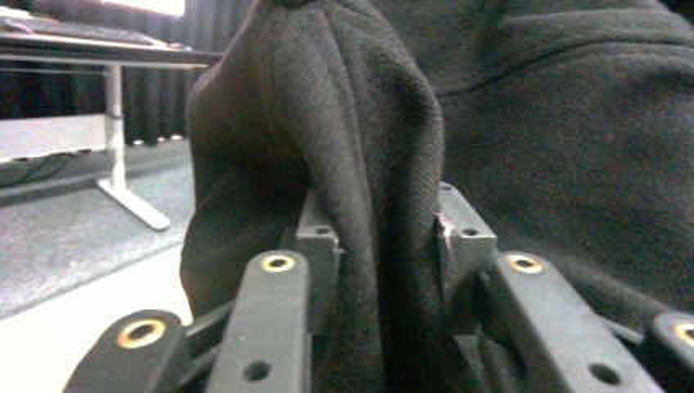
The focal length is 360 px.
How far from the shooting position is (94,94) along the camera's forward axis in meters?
1.69

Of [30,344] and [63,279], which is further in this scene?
[63,279]

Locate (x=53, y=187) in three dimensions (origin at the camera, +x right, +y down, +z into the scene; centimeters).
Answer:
(-135.7, -4.4, 162.5)

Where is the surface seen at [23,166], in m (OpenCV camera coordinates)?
(-1.566, -0.149, 1.707)

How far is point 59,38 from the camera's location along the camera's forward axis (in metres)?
0.92

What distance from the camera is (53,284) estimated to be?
1156 millimetres

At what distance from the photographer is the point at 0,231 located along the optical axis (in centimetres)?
130.5

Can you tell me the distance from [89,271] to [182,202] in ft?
1.81

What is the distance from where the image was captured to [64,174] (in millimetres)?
1749

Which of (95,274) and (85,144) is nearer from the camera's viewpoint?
(95,274)

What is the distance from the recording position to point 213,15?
1.86 m

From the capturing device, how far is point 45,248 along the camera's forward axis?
1.29 metres

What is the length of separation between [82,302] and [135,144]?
1.27 meters

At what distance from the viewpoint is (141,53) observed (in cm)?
105.8

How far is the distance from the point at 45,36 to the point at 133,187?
97.2 centimetres

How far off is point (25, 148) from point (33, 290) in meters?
0.61

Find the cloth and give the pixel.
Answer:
(531, 123)

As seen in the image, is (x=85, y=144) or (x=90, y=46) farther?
(x=85, y=144)
